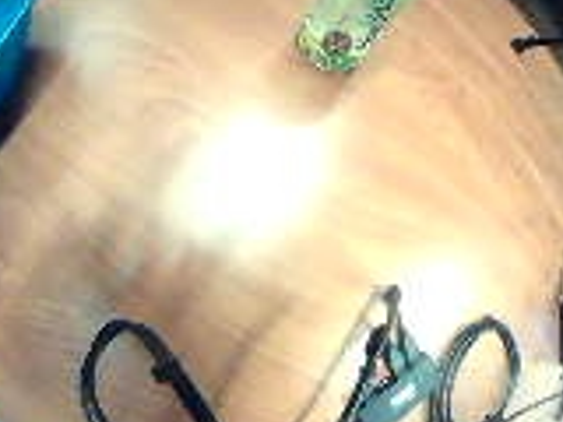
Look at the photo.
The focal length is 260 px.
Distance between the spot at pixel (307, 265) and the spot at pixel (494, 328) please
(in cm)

23.1

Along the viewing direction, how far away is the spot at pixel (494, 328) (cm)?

21.2

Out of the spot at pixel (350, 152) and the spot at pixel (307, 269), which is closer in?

spot at pixel (307, 269)

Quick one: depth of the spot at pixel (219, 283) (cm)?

18.0

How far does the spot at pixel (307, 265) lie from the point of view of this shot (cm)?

19.6

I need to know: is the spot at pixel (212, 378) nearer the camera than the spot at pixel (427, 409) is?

Yep

